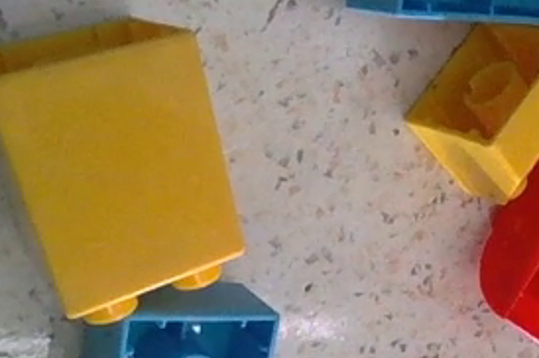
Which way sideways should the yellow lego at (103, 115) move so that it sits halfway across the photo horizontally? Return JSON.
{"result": "right"}
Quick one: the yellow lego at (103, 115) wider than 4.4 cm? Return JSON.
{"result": false}
